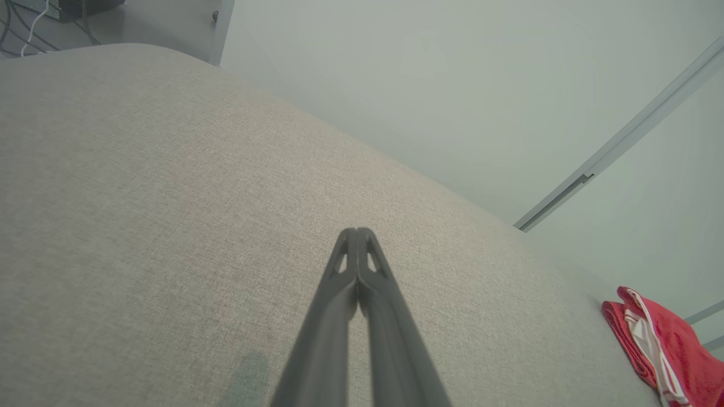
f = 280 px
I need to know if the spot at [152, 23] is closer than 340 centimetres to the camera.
Yes.

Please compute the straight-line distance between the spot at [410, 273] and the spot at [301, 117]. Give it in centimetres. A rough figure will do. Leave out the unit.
27

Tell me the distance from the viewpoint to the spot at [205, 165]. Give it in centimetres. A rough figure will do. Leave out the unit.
23

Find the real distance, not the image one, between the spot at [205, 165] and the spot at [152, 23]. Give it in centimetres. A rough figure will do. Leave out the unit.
183

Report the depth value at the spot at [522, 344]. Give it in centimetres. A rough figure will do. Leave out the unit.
26

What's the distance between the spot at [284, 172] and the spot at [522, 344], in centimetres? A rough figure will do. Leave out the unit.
28

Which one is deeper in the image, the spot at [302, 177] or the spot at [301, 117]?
spot at [301, 117]

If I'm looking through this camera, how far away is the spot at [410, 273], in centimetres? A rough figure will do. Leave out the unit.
25

